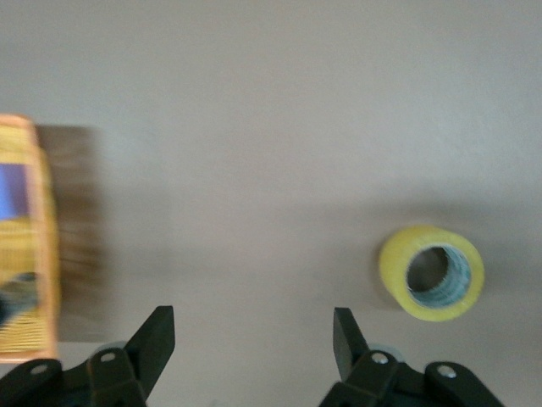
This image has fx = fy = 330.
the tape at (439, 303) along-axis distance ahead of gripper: 21.9 cm
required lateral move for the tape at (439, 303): Right
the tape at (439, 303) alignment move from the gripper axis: 20.7 cm right, then 7.1 cm down
